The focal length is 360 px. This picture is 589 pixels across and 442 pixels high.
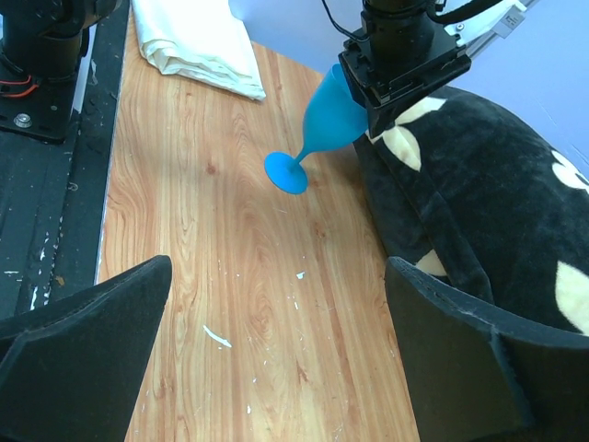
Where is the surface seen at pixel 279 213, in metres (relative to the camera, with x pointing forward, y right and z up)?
(0.482, -0.017, 0.007)

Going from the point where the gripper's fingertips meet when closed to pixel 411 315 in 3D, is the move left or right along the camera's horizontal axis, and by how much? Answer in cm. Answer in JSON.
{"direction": "right", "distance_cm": 4.6}

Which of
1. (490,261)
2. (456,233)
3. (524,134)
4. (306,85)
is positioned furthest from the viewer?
(306,85)

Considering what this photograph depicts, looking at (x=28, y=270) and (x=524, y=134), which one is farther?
(x=524, y=134)

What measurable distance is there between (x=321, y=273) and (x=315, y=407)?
0.16 metres

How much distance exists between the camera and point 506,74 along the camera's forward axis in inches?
29.97

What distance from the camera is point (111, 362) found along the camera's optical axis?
0.10 metres

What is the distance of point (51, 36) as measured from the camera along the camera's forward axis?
0.33m

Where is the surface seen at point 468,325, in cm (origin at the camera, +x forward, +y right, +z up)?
(8.0, 4.0, -2.4)

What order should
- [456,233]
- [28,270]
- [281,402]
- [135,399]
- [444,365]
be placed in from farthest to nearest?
[456,233] > [281,402] > [28,270] > [135,399] > [444,365]

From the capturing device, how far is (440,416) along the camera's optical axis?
0.10 metres

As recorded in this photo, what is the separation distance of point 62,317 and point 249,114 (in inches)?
20.02

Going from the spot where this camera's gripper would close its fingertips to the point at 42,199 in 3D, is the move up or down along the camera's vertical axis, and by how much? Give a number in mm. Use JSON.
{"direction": "up", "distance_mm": 37}

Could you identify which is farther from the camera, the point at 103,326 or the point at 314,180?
the point at 314,180

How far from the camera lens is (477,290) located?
0.40 metres

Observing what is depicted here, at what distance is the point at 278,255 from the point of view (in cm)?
44.2

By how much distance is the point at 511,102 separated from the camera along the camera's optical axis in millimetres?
745

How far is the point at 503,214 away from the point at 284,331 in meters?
0.29

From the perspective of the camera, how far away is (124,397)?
109 millimetres

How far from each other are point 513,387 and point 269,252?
37.8 centimetres

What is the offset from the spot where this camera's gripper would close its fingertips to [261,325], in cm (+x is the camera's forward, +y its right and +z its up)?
(23.1, -2.5, -9.4)

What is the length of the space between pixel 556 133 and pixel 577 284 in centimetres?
43.3

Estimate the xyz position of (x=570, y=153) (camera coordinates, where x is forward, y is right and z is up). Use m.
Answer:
(0.643, 0.506, 0.119)

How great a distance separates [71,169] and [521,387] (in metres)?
0.40

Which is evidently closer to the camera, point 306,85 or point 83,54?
point 83,54

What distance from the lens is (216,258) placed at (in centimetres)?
39.2

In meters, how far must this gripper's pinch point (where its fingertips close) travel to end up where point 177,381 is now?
0.22
